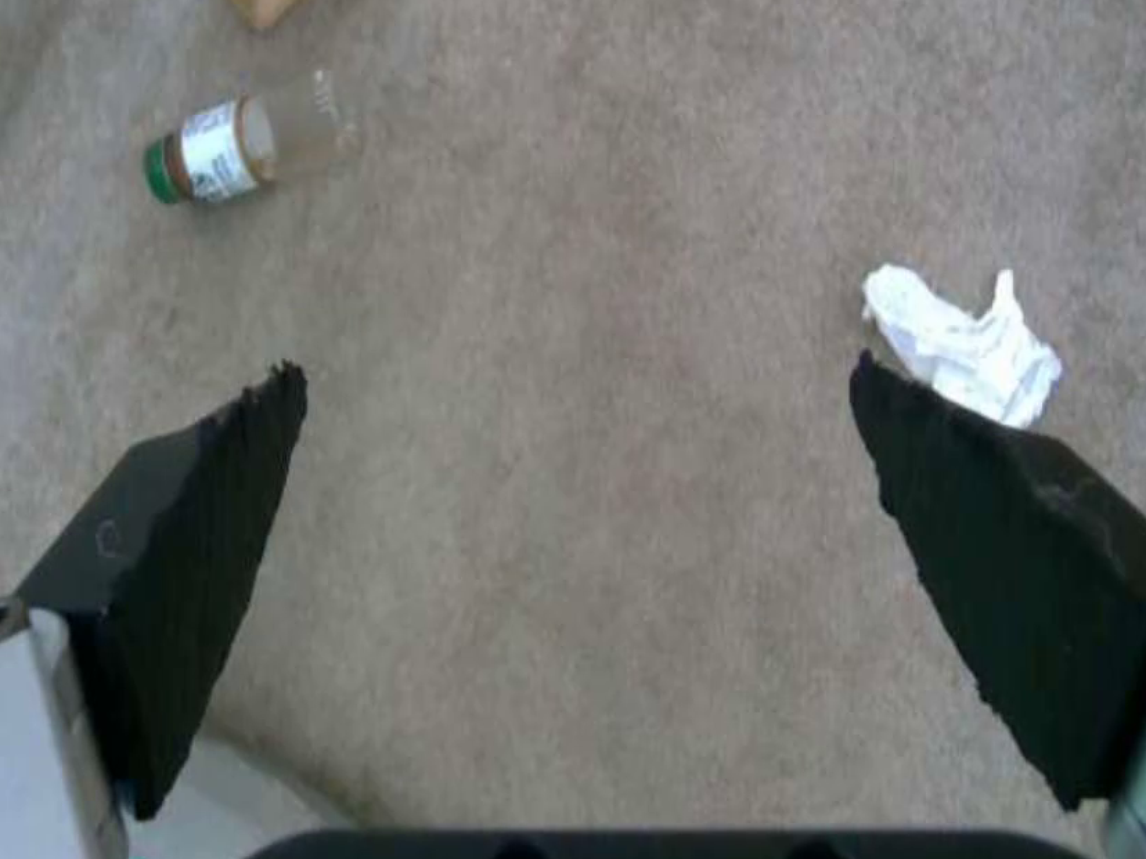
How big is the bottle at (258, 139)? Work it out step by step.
Physical size ≈ 16.7 cm
Edge pixels: (146, 178), (349, 108)
Size in pixels = √((349 - 146)² + (178 - 108)²) = 215 px
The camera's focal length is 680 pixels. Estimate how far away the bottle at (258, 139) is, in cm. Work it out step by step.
Depth = focal length × physical size / size in pixels = 680 × 16.7 / 215 = 52.8 cm
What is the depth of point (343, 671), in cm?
46.5
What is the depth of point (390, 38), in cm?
55.9
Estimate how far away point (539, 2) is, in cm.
53.6
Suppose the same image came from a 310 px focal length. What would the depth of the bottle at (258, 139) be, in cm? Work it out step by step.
Depth = focal length × physical size / size in pixels = 310 × 16.7 / 215 = 24.1 cm
